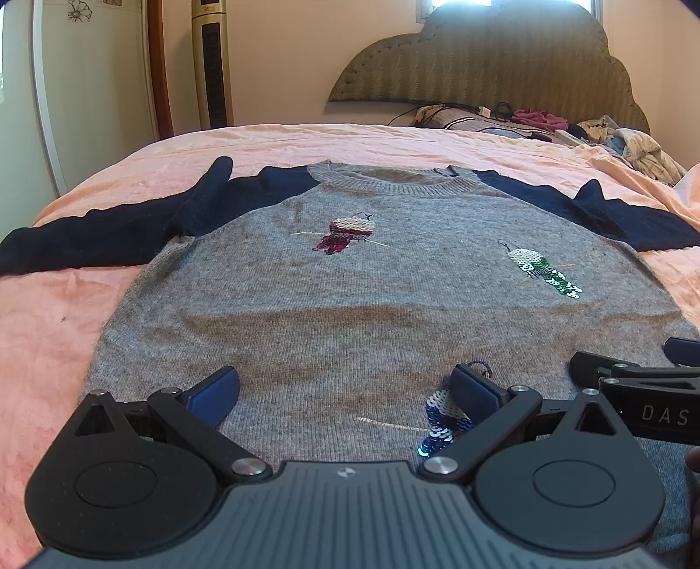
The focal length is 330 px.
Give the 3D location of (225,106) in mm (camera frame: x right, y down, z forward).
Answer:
(-443, -685, 1012)

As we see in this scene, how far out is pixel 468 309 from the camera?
7.06 inches

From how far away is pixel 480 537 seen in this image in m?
0.037

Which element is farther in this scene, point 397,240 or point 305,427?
point 397,240

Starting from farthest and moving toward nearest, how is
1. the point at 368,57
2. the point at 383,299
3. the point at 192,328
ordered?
the point at 368,57 > the point at 383,299 > the point at 192,328

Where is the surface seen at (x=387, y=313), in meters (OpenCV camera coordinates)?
(0.023, 0.011, 0.175)

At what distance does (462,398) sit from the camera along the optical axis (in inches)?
4.86

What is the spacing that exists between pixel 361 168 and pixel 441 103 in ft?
3.821

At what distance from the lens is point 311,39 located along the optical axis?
1.036 m

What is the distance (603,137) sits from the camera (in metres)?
1.089

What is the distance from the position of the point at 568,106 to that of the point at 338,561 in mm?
1930

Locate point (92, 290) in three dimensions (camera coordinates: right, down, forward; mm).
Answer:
(-190, -1, 192)

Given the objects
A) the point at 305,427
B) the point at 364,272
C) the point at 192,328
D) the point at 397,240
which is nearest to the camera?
the point at 305,427

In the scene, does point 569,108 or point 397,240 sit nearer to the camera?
point 397,240

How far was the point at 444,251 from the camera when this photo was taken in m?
0.230

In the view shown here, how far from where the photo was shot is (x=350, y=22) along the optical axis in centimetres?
100.6

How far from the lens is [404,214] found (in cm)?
27.4

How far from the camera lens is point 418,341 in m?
0.160

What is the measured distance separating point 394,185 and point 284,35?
46.83 inches

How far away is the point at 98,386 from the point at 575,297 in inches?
11.69

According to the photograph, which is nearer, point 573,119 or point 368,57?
point 368,57

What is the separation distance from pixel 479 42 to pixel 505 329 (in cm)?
150.5

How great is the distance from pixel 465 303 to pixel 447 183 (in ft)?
0.657
